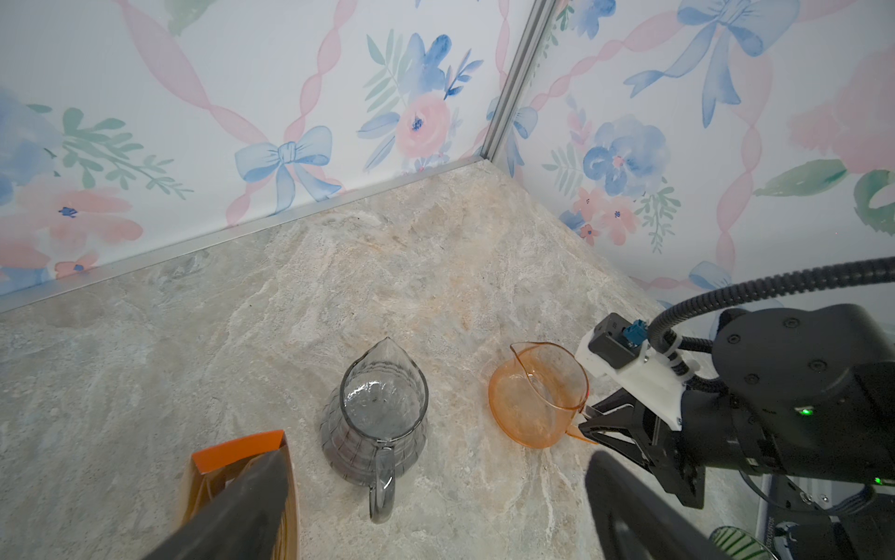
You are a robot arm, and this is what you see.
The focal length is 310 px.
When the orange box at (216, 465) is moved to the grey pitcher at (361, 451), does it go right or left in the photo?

right

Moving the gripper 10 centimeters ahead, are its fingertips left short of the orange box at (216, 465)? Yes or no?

no

